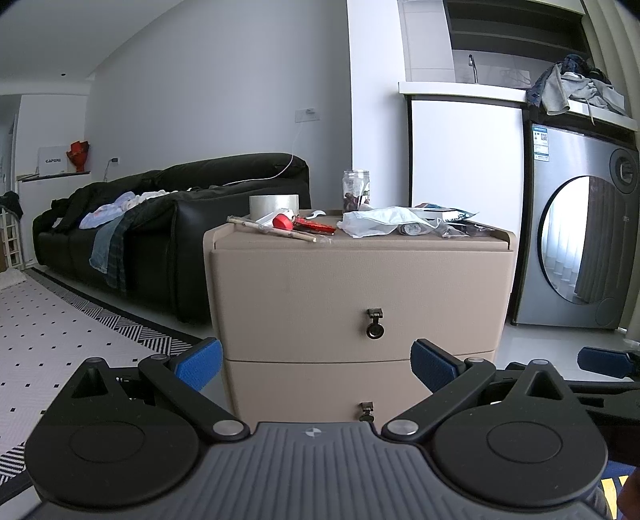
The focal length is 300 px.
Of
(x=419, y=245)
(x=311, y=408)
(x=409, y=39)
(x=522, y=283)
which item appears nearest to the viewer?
(x=419, y=245)

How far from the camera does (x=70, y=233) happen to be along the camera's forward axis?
1.419m

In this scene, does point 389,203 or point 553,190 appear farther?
point 389,203

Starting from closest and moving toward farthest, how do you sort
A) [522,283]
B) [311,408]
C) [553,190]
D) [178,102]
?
[311,408]
[553,190]
[522,283]
[178,102]

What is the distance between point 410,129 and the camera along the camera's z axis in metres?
1.021

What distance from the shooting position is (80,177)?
2.855m

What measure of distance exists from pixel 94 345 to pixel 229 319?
34.06 inches

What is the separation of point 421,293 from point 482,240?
0.384 feet

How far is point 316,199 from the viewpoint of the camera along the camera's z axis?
6.043 feet

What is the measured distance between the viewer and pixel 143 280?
1.029 m

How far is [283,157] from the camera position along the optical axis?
1.558 meters

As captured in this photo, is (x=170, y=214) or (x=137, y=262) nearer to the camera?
(x=170, y=214)

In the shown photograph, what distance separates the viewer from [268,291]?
36.1 centimetres

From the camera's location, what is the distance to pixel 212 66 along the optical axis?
186.5cm

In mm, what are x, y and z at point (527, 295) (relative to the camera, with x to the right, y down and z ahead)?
(800, 103, 926)

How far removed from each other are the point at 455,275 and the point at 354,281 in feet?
0.434

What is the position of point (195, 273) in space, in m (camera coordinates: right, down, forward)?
(-0.392, 0.018, 0.917)

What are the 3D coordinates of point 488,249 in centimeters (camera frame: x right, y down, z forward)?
(23.0, -2.4, 35.3)

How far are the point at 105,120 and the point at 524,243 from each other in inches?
159.47

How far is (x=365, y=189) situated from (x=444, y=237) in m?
0.281

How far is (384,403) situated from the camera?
0.401 m

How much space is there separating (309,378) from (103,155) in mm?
3745

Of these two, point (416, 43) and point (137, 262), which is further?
point (416, 43)
